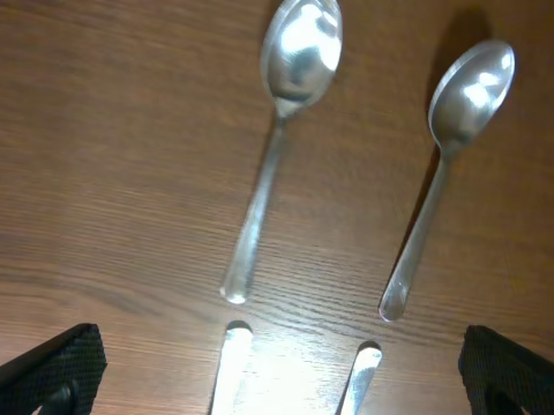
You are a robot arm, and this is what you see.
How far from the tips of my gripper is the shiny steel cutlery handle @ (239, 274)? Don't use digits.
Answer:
Six inches.
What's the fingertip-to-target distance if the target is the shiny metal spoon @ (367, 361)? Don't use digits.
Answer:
Eight inches.
